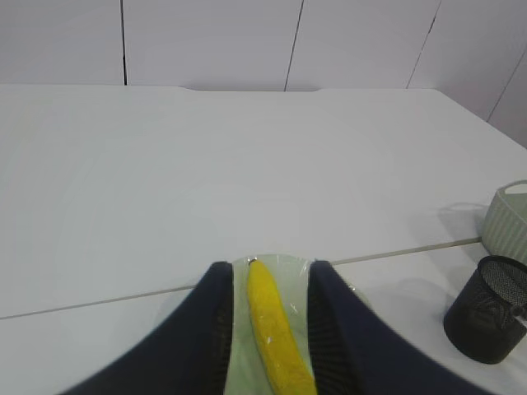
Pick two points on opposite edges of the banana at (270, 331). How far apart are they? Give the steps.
Real size ≈ 3.9 cm
Edges: (255, 338), (289, 325)
Size in the image = √((289 - 255)² + (338 - 325)²) = 36 px
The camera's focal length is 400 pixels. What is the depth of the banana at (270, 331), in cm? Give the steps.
Depth = focal length × real size / size in the image = 400 × 3.9 / 36 = 43.3 cm
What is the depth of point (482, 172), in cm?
87.9
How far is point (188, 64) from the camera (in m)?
0.961
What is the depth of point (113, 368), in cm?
6.8
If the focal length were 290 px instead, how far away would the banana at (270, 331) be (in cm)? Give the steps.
Depth = focal length × real size / size in the image = 290 × 3.9 / 36 = 31.4 cm
